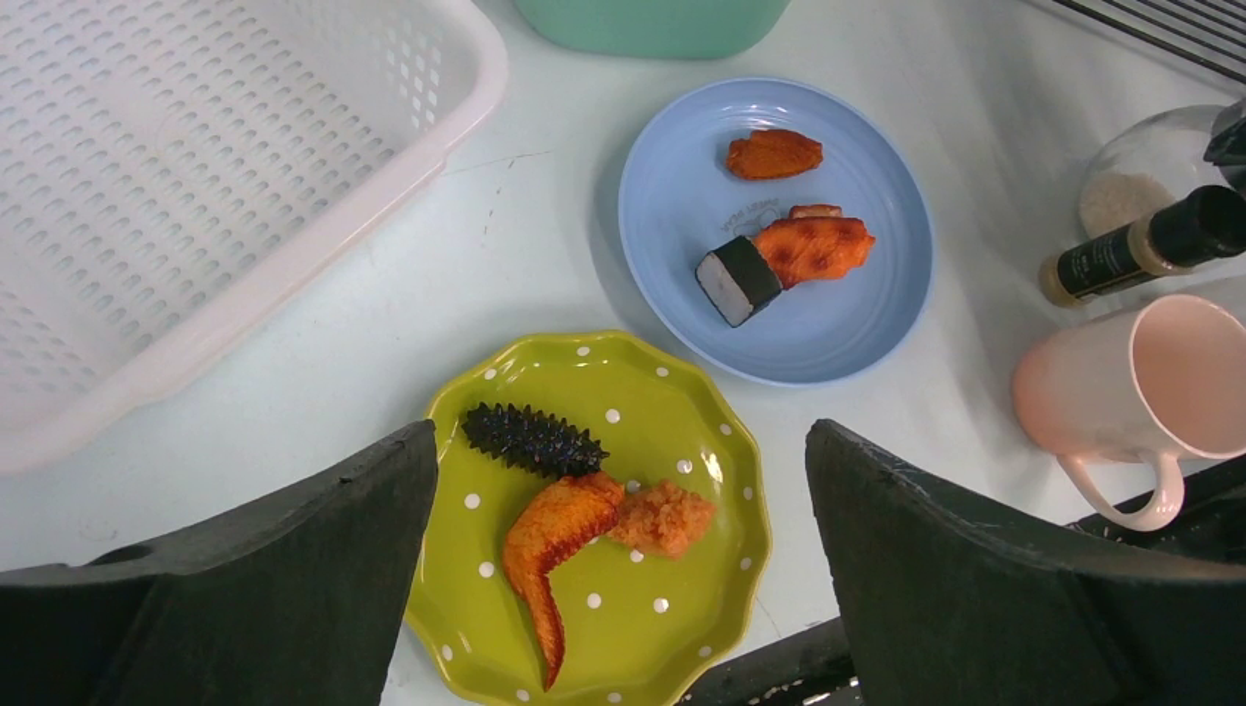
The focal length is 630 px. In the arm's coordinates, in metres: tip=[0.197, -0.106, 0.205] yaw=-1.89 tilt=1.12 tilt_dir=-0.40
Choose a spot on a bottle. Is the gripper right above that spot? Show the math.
Bottle: at (1192, 234)
Spot straight below the gripper: (567, 475)
Offset right in the image ≈ 0.336 m
Offset up in the image ≈ 0.129 m
Image right, in the arm's axes = (cos(yaw), sin(yaw)) = (cos(-1.89), sin(-1.89)) = (-0.314, -0.949)
Image up, in the arm's axes = (-sin(yaw), cos(yaw)) = (0.949, -0.314)
Move = offset right * image right + offset up * image up = 0.336 * (-0.314, -0.949) + 0.129 * (0.949, -0.314) = (0.017, -0.359) m
New position = tip + move = (0.197, -0.106) + (0.017, -0.359) = (0.214, -0.465) m
Length of the move = sqrt(0.017^2 + (-0.359)^2) = 0.359 m
Lined up (within 0.02 m)? 0.359 >= 0.02, so no
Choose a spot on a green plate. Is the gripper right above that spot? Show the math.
Green plate: at (663, 624)
Spot straight below the gripper: (567, 475)
Offset right in the image ≈ 0.053 m
Offset up in the image ≈ -0.074 m
Image right, in the arm's axes = (cos(yaw), sin(yaw)) = (cos(-1.89), sin(-1.89)) = (-0.314, -0.949)
Image up, in the arm's axes = (-sin(yaw), cos(yaw)) = (0.949, -0.314)
Move = offset right * image right + offset up * image up = 0.053 * (-0.314, -0.949) + (-0.074) * (0.949, -0.314) = (-0.087, -0.027) m
New position = tip + move = (0.197, -0.106) + (-0.087, -0.027) = (0.110, -0.133) m
Length of the move = sqrt((-0.087)^2 + (-0.027)^2) = 0.091 m
Lined up (within 0.02 m)? 0.091 >= 0.02, so no
